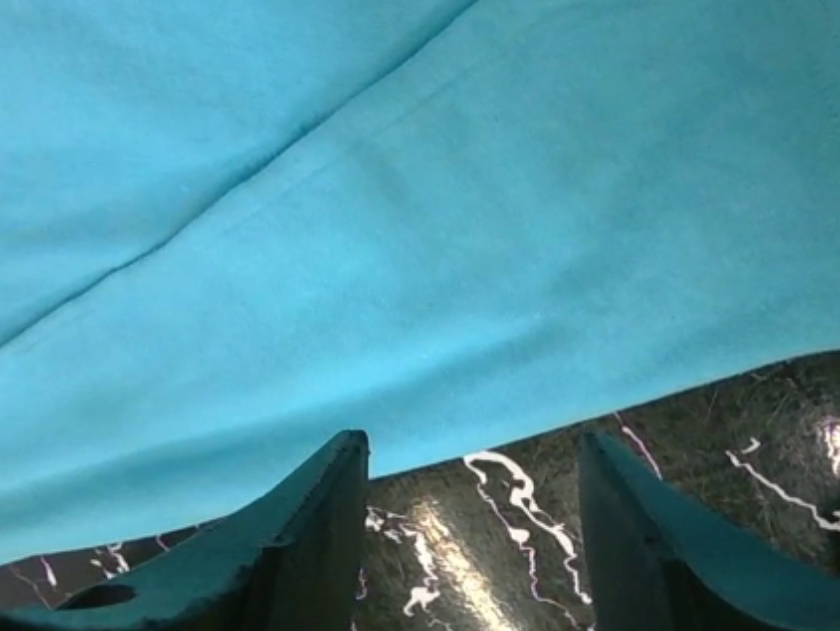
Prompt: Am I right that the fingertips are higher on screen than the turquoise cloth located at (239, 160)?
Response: no

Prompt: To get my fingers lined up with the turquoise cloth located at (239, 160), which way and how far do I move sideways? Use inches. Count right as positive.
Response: -2.4

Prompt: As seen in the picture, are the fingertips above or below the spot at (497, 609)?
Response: above

